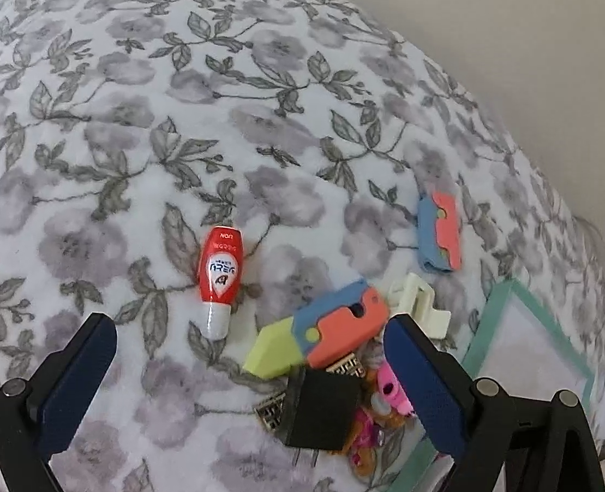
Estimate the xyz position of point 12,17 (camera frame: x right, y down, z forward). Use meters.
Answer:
(-0.385, -0.316, 0.245)

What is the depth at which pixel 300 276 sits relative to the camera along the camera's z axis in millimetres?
248

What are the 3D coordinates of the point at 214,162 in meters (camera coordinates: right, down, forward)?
(-0.069, -0.066, 0.252)

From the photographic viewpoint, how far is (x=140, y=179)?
0.768 ft

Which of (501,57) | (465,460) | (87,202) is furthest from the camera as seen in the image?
(501,57)

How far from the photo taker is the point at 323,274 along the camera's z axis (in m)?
0.253

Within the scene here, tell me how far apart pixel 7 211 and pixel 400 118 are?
0.385 meters

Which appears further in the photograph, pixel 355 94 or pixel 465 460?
pixel 355 94

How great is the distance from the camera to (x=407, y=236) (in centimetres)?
28.5

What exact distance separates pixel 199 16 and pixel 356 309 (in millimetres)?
357

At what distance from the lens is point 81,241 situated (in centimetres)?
20.7

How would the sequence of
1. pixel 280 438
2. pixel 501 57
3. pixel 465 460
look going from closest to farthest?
pixel 465 460, pixel 280 438, pixel 501 57

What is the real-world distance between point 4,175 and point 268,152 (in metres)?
0.236

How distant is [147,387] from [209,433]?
5.3 centimetres

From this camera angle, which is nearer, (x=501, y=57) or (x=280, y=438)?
(x=280, y=438)

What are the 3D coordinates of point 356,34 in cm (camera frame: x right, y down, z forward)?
(8.0, -26.8, 36.7)

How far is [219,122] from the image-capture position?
0.873 feet

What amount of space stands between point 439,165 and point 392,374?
8.72 inches

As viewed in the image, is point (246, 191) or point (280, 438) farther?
point (246, 191)

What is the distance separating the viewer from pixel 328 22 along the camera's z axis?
361 mm

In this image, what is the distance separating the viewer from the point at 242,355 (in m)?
0.219

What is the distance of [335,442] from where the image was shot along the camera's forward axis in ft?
0.580

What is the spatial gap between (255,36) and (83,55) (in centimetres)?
19.3
